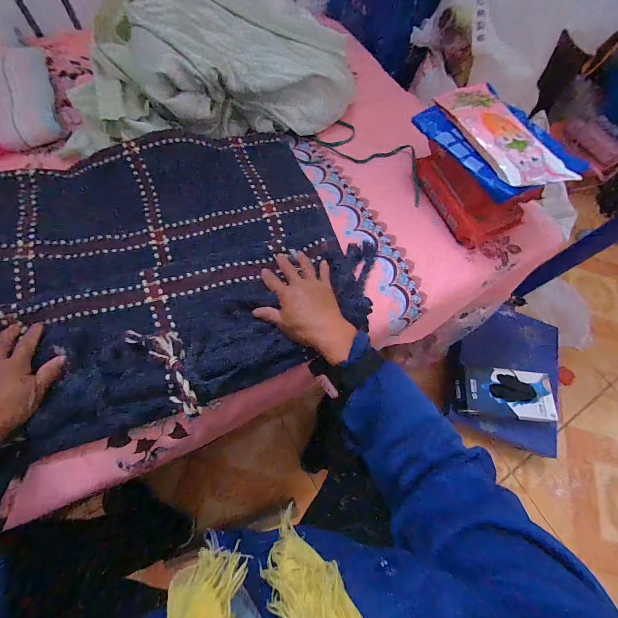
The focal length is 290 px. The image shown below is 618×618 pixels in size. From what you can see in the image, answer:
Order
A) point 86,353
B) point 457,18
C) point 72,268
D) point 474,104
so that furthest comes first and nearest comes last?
1. point 457,18
2. point 474,104
3. point 72,268
4. point 86,353

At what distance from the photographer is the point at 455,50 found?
0.704m

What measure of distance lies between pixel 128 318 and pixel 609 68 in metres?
1.849

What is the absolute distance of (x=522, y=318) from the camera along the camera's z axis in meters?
0.888

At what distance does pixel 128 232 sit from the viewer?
46.2 cm

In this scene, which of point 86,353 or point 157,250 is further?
point 157,250

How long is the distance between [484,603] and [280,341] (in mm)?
391

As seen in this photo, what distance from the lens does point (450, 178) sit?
0.517 meters

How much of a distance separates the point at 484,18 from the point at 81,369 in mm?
1030

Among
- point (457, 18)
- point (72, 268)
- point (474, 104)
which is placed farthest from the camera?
point (457, 18)

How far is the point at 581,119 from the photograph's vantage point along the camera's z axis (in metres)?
1.229

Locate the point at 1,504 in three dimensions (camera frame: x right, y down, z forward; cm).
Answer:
(-32.2, 20.4, 30.3)

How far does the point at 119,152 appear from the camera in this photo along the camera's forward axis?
1.642 ft

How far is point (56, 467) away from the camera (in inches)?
13.78

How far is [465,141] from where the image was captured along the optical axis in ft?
1.525

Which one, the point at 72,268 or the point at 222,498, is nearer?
the point at 72,268

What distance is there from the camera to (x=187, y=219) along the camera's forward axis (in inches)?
18.72

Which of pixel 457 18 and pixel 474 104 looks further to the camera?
pixel 457 18

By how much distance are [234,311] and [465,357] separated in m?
0.793

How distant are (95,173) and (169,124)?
0.547 ft

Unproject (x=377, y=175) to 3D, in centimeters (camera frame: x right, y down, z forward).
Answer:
(13.4, -26.0, 56.6)

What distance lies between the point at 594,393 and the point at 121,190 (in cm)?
143.4

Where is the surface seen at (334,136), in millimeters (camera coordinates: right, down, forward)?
(54, -368, 617)
